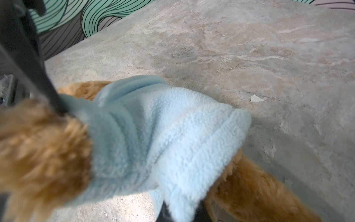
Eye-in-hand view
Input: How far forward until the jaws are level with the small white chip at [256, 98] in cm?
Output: 13.6 centimetres
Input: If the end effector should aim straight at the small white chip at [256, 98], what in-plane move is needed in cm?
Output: Right 12.9 centimetres / up 0.7 centimetres
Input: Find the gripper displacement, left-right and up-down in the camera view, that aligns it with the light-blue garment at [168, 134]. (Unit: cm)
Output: Left 0.7 centimetres / up 4.4 centimetres
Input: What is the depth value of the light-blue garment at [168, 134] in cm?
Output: 7.1 centimetres
